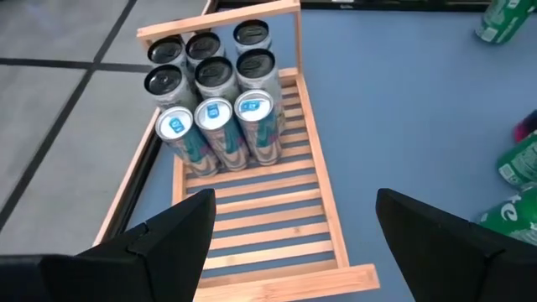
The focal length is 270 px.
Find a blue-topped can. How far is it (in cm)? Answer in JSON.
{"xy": [216, 124], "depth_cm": 35.3}
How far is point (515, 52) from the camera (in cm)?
51.2
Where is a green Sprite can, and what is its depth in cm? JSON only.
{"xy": [517, 163], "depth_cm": 37.1}
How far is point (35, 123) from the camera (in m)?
1.768
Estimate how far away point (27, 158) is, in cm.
164.6
